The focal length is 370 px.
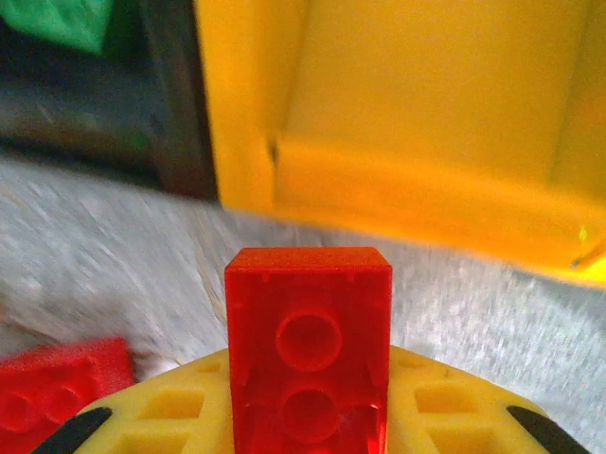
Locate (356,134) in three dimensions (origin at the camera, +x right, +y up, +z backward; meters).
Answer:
(0.019, 0.034, -0.134)

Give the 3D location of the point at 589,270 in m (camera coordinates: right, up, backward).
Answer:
(0.080, -0.012, -0.102)

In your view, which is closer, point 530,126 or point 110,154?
point 110,154

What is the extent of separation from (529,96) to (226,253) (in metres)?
0.125

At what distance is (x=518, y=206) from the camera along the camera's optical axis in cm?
9.3

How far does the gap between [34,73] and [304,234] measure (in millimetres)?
117

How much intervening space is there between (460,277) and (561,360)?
5.1 cm

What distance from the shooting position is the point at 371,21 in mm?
133

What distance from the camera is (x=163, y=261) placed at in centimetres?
14.1

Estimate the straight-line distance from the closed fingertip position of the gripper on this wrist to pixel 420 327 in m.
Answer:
0.064

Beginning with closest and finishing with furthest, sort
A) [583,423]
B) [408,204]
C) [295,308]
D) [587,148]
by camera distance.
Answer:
1. [295,308]
2. [408,204]
3. [587,148]
4. [583,423]

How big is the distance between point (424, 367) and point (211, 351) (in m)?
0.091

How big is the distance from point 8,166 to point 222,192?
0.100 meters

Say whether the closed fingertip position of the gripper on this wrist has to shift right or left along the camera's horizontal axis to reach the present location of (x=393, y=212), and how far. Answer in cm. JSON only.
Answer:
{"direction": "right", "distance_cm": 2.3}

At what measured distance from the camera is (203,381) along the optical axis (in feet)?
0.240

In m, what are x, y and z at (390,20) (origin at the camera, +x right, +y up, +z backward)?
(0.031, 0.076, -0.134)

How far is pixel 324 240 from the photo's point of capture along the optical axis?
0.459 ft

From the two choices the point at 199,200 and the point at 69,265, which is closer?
the point at 199,200

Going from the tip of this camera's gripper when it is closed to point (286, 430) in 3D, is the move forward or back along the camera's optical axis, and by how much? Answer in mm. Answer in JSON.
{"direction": "back", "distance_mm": 24}

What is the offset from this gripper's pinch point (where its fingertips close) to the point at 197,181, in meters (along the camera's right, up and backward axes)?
(-0.030, 0.048, -0.007)

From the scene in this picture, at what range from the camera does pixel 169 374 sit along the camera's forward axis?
0.251 ft

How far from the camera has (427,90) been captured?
0.440 ft

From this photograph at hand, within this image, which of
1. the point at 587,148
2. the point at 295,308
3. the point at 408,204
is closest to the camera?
the point at 295,308

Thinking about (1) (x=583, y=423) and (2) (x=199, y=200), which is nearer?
(2) (x=199, y=200)

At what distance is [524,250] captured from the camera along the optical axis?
103mm

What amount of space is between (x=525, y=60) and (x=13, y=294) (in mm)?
212

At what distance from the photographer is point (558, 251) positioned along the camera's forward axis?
3.96 inches
